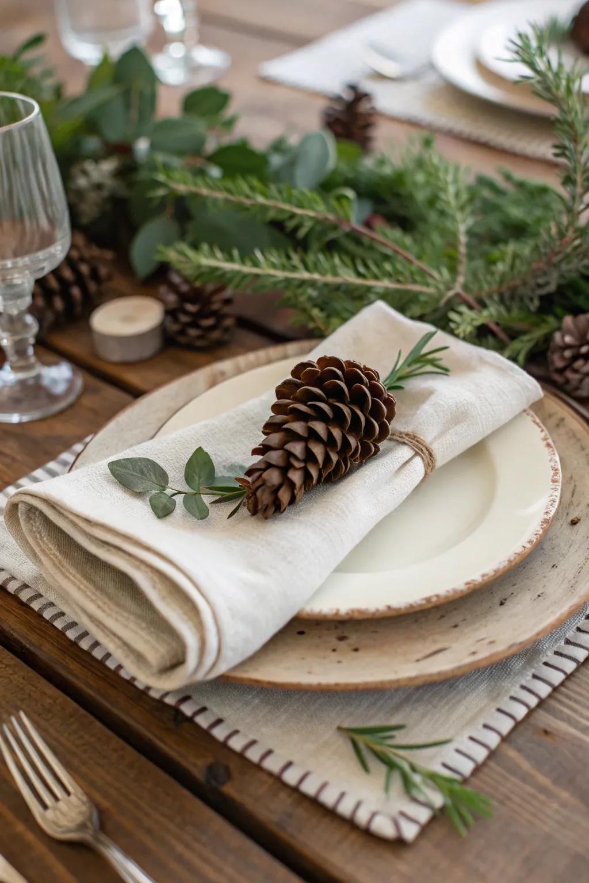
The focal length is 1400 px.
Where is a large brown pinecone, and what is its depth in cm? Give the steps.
Location: (318, 430)
Endpoints: (249, 510), (371, 368)
Size in the image = √((371 - 249)² + (510 - 368)²) = 187 px
Actual size ≈ 10.5 cm
Distance = focal length × actual size / size in the image = 1400 × 10.5 / 187 = 78.6 cm
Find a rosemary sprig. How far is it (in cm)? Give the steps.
Location: (417, 774)
Endpoints: (337, 728), (488, 816)
Size in the image = √((488 - 337)² + (816 - 728)²) = 175 px
Actual size ≈ 8.9 cm
Distance = focal length × actual size / size in the image = 1400 × 8.9 / 175 = 71.2 cm
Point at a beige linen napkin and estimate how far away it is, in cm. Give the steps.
Location: (243, 558)
Endpoints: (66, 611), (516, 368)
Size in the image = √((516 - 66)² + (611 - 368)²) = 511 px
Actual size ≈ 28.1 cm
Distance = focal length × actual size / size in the image = 1400 × 28.1 / 511 = 77.0 cm
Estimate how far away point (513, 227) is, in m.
1.165
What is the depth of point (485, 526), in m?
0.802
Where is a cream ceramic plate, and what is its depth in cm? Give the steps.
Location: (429, 519)
Endpoints: (157, 434), (542, 533)
Size in the image = √((542 - 157)² + (533 - 434)²) = 398 px
Actual size ≈ 23.0 cm
Distance = focal length × actual size / size in the image = 1400 × 23.0 / 398 = 80.9 cm
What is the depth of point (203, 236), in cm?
113.7
